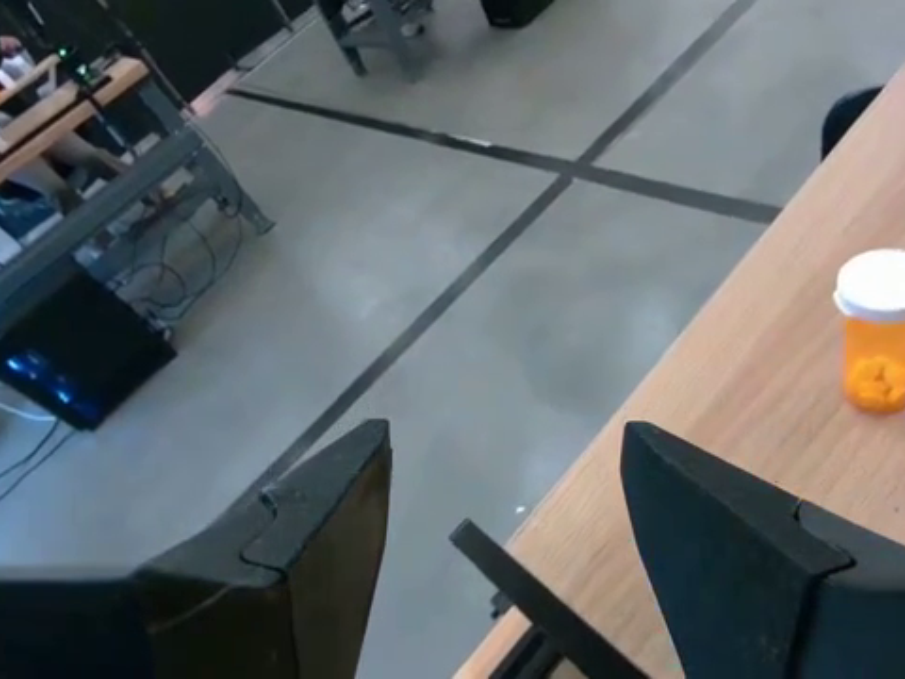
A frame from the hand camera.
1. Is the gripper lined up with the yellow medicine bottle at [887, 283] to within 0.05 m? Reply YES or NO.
NO
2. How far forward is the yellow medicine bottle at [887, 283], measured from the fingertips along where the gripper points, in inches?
3.4 in
